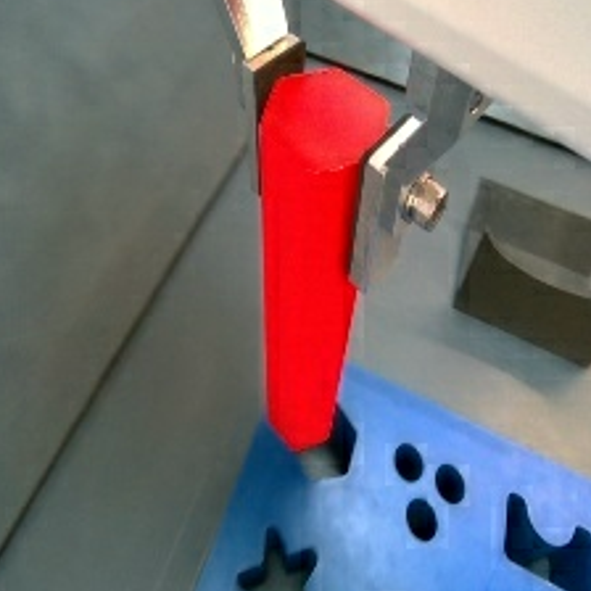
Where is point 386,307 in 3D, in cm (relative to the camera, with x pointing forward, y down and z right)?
(37.2, 0.8, 8.2)

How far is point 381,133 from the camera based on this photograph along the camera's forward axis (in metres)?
0.120

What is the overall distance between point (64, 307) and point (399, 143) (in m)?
0.281

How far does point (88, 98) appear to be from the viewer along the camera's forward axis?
0.324 metres

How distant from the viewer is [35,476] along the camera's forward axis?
0.927 feet

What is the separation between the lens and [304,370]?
0.577ft

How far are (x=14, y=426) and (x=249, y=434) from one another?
15.9 cm

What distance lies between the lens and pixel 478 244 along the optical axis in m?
0.329

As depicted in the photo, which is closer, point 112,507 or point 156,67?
point 112,507

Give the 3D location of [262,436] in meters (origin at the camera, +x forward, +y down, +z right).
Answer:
(0.262, 0.067, -0.021)

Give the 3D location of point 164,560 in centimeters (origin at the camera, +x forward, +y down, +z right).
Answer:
(27.1, 13.2, -8.7)

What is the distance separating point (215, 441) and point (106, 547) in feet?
0.287

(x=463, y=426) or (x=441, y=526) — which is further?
(x=463, y=426)

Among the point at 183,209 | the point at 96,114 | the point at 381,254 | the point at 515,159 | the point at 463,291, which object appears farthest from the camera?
the point at 515,159

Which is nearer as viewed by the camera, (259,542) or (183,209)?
(259,542)

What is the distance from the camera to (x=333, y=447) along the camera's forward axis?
304 millimetres

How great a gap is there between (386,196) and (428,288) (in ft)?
0.954

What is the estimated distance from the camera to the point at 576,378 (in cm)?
34.6

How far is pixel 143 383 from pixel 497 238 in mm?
341

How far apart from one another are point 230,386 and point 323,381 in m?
0.162

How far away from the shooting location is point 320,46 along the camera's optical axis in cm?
56.9

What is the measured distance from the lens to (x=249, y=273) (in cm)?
38.5

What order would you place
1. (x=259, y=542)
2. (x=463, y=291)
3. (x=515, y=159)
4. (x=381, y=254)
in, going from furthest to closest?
(x=515, y=159)
(x=463, y=291)
(x=259, y=542)
(x=381, y=254)
